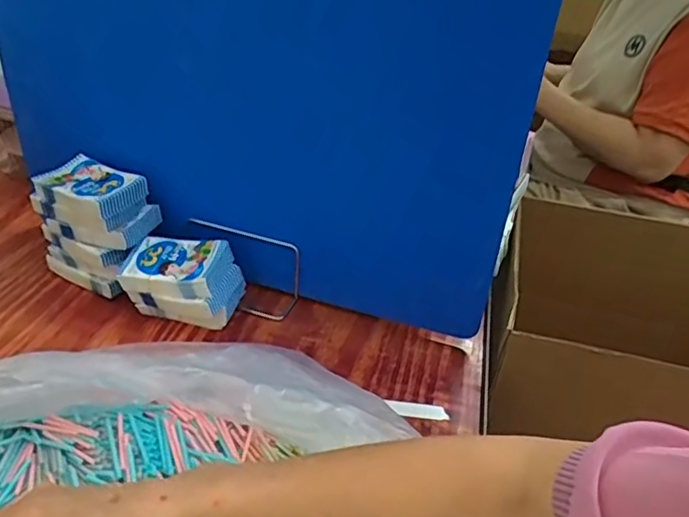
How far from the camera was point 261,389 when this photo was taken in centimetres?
44.9

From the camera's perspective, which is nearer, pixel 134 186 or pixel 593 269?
pixel 134 186

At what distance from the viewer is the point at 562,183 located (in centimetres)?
113.7

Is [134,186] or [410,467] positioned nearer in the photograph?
[410,467]

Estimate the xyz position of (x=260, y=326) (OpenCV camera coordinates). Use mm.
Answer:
(-96, 78, 673)

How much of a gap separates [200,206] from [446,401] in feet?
1.189

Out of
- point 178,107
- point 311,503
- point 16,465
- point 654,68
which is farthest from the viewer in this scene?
point 654,68

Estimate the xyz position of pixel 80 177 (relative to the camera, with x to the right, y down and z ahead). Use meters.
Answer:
(-0.302, -0.093, 0.668)

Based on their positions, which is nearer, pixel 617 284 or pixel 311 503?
pixel 311 503

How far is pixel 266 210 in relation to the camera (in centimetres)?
67.6

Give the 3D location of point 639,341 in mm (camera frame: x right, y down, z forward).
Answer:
(503, 141, 998)

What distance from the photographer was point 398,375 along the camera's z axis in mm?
620

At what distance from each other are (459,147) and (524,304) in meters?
0.571

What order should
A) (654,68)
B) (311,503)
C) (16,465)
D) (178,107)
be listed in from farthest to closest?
(654,68)
(178,107)
(16,465)
(311,503)

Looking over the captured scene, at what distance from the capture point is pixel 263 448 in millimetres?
508

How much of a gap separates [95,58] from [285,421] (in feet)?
1.567

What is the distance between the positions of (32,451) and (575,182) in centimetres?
99.4

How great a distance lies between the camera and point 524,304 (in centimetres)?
104.2

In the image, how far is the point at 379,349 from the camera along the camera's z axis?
25.81 inches

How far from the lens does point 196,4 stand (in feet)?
1.828

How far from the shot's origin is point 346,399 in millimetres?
466

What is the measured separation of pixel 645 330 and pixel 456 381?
53.0 centimetres
